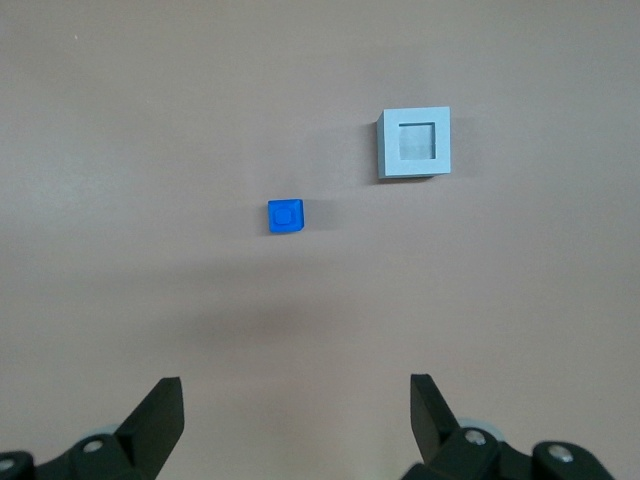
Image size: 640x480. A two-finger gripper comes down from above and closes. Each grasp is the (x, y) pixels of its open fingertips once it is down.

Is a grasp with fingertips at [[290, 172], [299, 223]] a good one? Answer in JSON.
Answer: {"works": false, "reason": "finger_hits_object"}

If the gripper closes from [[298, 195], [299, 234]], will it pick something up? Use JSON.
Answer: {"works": true}

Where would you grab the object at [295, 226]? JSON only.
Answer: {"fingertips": [[264, 216], [309, 215]]}

